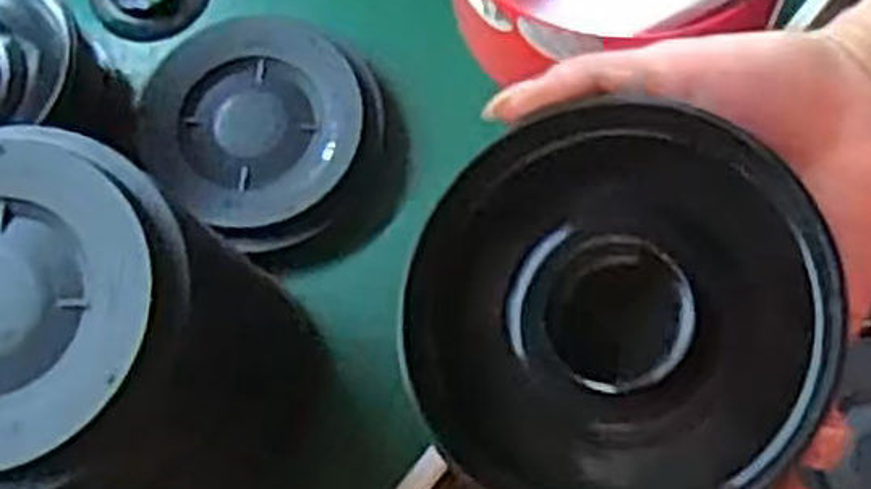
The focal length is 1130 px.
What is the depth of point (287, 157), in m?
0.53
